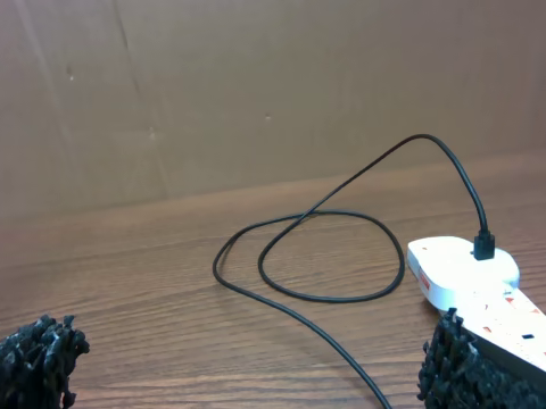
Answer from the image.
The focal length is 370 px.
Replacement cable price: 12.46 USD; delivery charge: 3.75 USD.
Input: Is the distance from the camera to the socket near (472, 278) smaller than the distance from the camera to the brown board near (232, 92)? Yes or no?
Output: yes
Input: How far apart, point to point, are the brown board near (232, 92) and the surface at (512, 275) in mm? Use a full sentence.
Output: The direct distance between the brown board near (232, 92) and the surface at (512, 275) works out to 440 millimetres.
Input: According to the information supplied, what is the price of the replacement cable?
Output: The price of the replacement cable is 12.46 USD.
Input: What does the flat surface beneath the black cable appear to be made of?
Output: The surface appears to be made of wood or a wood-effect material.
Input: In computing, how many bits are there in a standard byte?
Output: Eight bits
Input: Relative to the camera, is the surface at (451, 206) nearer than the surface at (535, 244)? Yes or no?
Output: no
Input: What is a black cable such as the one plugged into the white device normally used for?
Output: Carrying electrical power or data
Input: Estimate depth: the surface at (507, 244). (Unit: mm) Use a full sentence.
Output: The range from the camera to the surface at (507, 244) is 405 millimetres.
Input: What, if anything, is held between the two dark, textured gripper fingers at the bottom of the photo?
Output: The gripper does not appear to be holding anything between its fingers.
